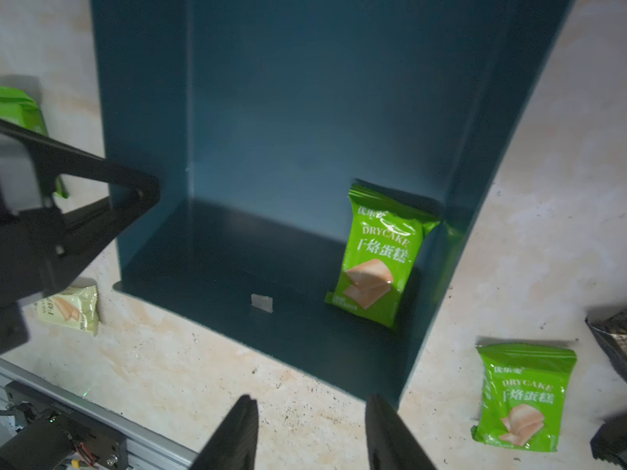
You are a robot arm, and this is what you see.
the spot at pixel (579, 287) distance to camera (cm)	16
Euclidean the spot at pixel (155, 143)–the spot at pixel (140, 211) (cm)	4
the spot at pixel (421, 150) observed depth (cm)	15
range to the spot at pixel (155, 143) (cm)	17
